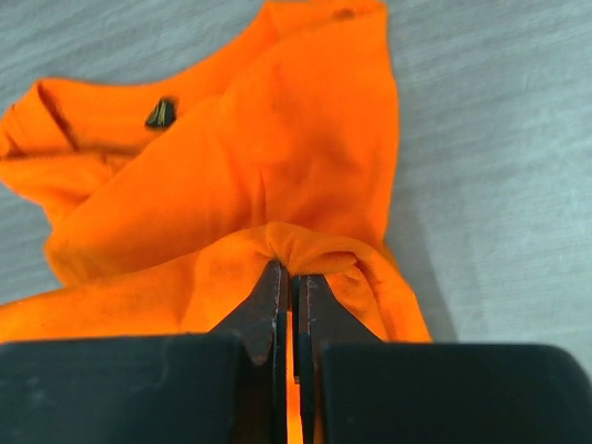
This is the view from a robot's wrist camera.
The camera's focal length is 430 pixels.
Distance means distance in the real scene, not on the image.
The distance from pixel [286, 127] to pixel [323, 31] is 4 cm.
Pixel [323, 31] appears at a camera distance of 17 cm.
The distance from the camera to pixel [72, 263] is 25 cm.
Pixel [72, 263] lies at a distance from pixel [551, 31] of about 27 cm.
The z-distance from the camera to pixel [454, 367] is 3 cm.
